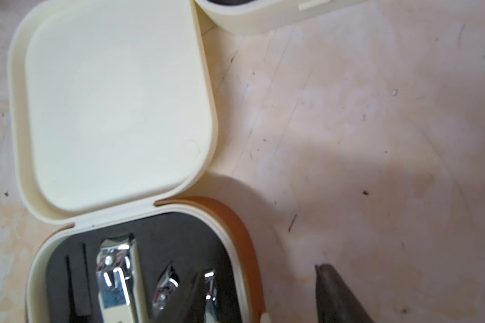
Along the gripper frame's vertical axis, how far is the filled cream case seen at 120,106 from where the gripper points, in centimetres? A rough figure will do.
up by 4 cm
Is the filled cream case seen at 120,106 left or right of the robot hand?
left
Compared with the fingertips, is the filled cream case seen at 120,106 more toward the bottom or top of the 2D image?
top
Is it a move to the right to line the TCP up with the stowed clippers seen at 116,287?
no
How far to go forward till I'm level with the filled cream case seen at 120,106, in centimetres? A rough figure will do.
roughly 6 cm
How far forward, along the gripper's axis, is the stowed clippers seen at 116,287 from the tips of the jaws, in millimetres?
roughly 12 mm
